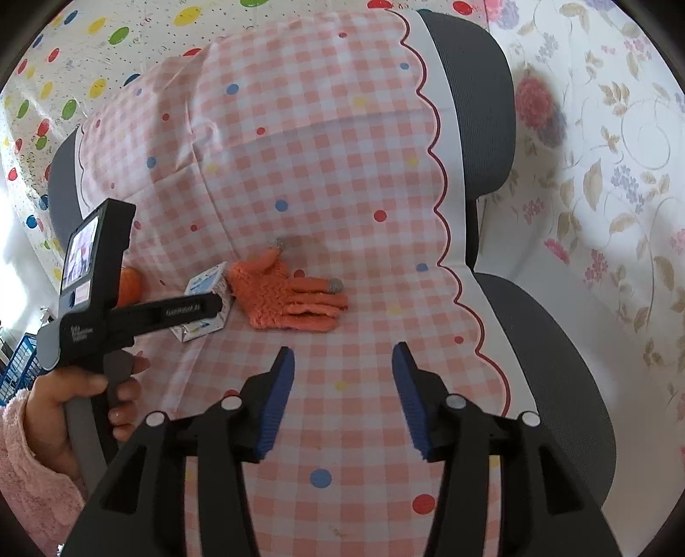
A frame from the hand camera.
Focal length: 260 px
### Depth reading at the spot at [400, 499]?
about 128 mm

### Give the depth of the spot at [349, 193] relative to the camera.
about 286 mm

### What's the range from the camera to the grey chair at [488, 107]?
about 212 mm

